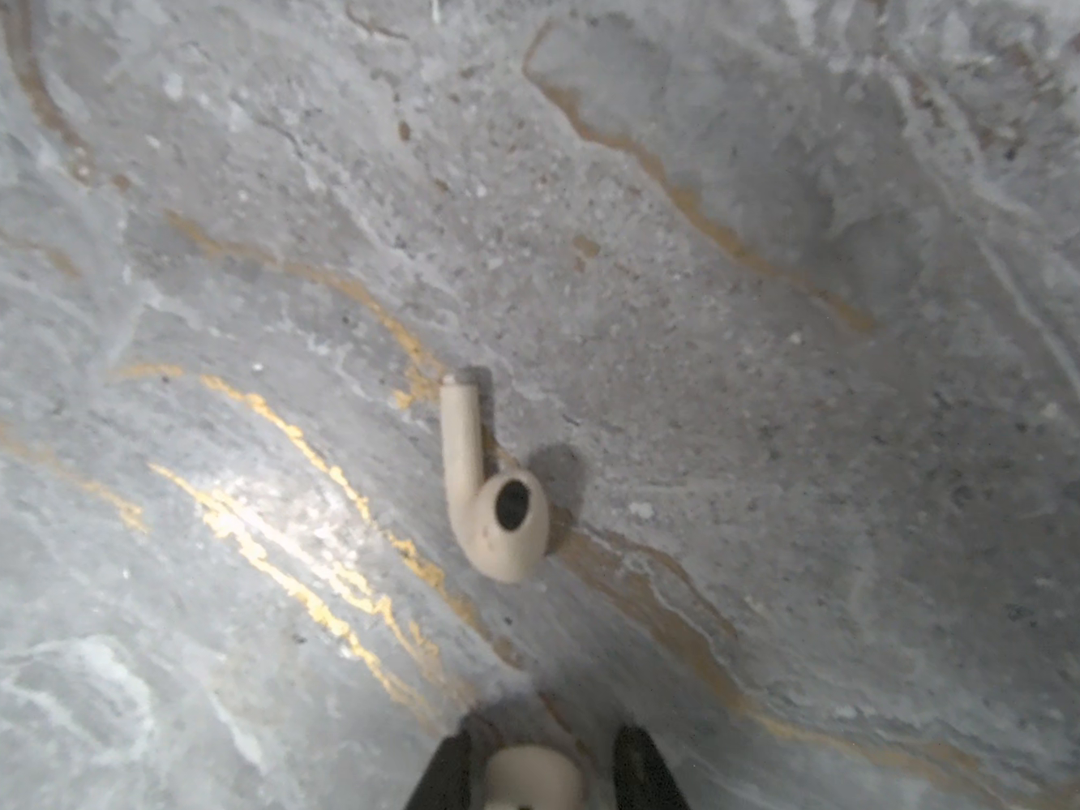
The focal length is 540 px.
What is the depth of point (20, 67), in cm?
8.6
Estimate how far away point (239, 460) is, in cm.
9.2
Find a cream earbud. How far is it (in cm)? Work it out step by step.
Pixel: (499, 512)
Edges: (440, 409), (531, 569)
Apparent span = √((531 - 440)² + (569 - 409)²) = 184 px
Actual span ≈ 2.8 cm
Depth = focal length × actual span / apparent span = 540 × 2.8 / 184 = 8.2 cm
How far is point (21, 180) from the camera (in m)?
0.088
